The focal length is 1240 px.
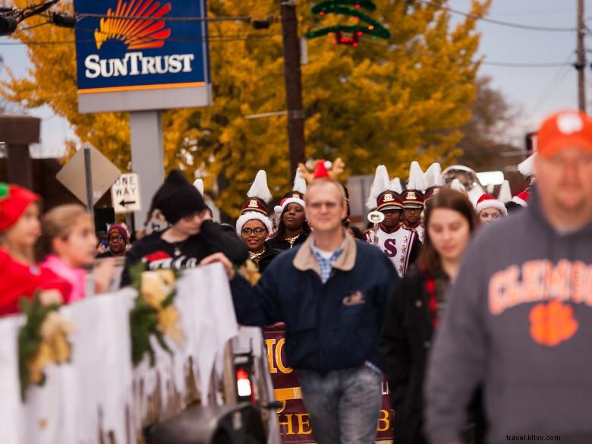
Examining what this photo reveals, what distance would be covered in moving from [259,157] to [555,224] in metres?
26.1

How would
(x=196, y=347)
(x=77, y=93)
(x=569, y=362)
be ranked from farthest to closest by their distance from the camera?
(x=77, y=93)
(x=196, y=347)
(x=569, y=362)

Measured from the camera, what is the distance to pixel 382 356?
6.77 meters

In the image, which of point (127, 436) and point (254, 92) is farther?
point (254, 92)

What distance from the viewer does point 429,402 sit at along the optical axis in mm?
4074

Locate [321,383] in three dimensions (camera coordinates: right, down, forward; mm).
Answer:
(140, 891, 6855)

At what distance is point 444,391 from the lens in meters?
4.04

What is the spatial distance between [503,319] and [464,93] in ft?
96.9

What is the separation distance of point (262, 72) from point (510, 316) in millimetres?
26090

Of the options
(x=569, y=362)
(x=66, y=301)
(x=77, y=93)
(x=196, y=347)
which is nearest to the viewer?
(x=569, y=362)

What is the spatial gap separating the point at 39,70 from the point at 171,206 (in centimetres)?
2307

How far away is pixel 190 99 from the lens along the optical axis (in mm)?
26828

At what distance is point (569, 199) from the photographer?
12.6 ft

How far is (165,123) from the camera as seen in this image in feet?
98.5

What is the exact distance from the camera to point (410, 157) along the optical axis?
104 feet

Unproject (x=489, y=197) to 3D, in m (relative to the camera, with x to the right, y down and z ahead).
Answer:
(1.98, -0.25, 12.71)

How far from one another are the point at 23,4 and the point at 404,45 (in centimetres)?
1031

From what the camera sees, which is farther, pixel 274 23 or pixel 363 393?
pixel 274 23

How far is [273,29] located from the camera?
3075 centimetres

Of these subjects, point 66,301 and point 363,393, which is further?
point 363,393

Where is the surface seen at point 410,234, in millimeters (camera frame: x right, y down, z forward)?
(1354, 153, 14742)

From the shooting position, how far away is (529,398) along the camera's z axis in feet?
12.7

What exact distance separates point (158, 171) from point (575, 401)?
2310 cm
